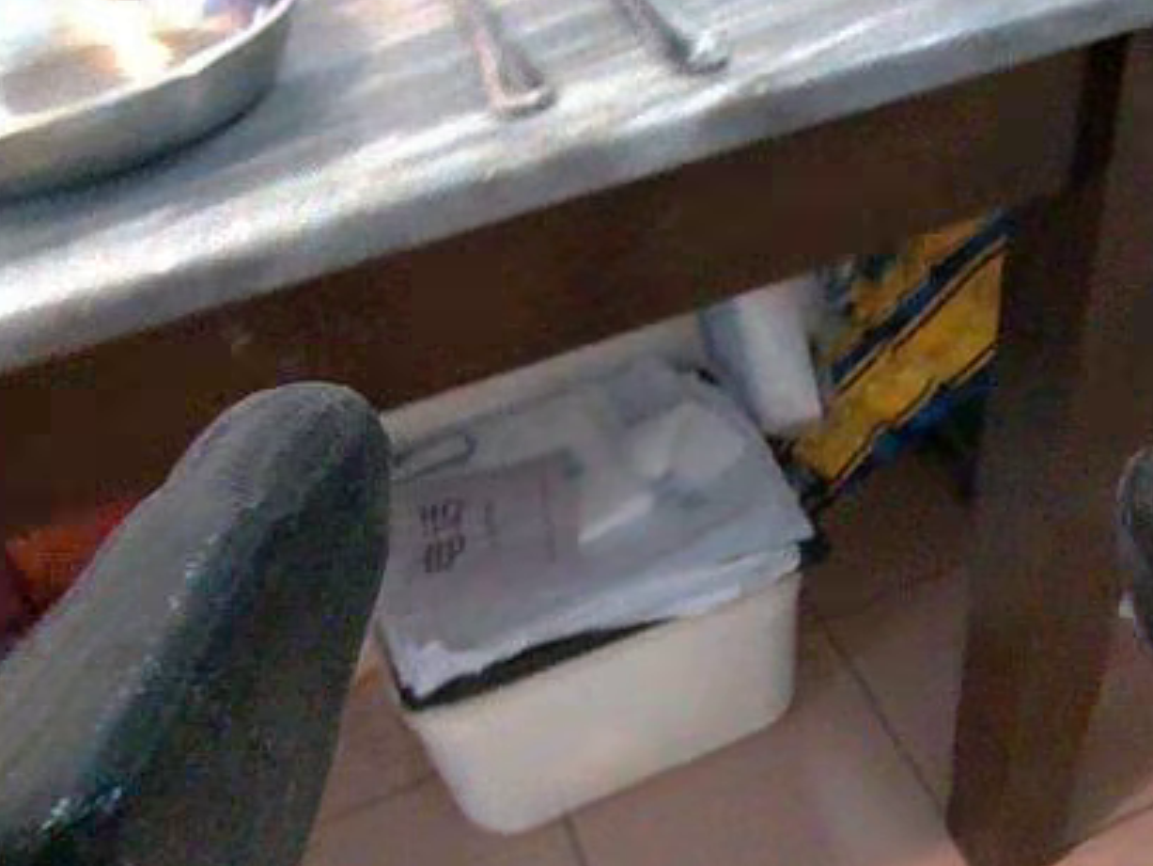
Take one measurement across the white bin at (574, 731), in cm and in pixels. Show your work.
Physical size: about 28.3 cm
Edge pixels: (446, 778), (793, 653)
Size in the image = sqrt((793 - 446)^2 + (778 - 653)^2) = 369 px
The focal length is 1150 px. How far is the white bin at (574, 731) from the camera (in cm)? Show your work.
Depth = focal length * physical size / size in the image = 1150 * 28.3 / 369 = 88.2 cm
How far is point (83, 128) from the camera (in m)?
0.30
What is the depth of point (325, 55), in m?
0.39
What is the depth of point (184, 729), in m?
0.06
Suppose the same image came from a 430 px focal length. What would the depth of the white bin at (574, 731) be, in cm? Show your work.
Depth = focal length * physical size / size in the image = 430 * 28.3 / 369 = 33.0 cm
